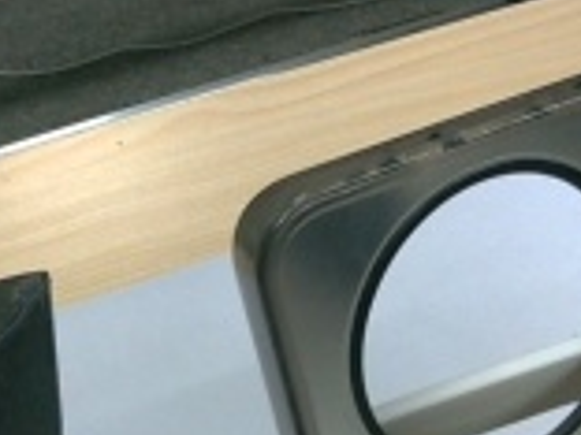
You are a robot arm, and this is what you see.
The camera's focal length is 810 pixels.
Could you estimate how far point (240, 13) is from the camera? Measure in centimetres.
~147 centimetres
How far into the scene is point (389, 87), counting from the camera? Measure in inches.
~14 inches
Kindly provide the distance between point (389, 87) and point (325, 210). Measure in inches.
~11 inches
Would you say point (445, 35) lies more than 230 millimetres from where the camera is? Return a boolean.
true
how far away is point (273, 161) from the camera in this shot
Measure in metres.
~0.33 metres
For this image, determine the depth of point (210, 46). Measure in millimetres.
~1418 millimetres
